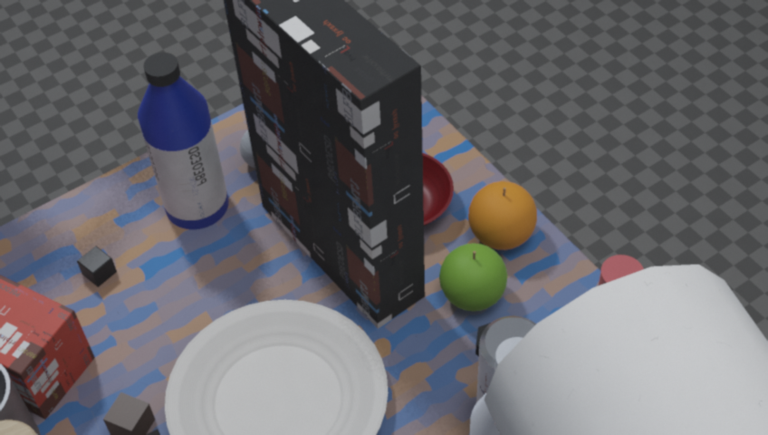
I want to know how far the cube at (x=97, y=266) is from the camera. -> 1094 millimetres.
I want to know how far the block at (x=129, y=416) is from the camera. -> 988 millimetres.
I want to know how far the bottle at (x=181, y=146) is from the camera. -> 1053 millimetres.
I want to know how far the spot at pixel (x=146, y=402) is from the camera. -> 996 millimetres.
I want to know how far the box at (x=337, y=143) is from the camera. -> 911 millimetres.
